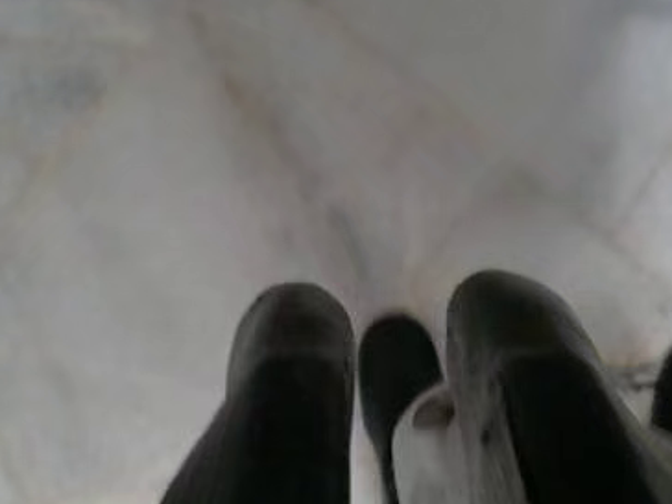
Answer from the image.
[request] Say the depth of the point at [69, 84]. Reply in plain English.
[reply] About 25.4 inches.
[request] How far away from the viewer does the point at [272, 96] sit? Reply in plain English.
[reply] About 25.2 inches from the camera.
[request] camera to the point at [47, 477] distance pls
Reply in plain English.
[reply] About 25.0 inches from the camera.
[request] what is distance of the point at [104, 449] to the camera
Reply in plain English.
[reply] 25.0 inches or so.
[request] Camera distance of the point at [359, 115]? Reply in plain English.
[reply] Roughly 25.2 inches.
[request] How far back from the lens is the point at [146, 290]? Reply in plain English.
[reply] The camera is 25.1 inches from the point at [146, 290].
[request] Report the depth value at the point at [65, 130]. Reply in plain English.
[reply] Looks like 25.3 inches.
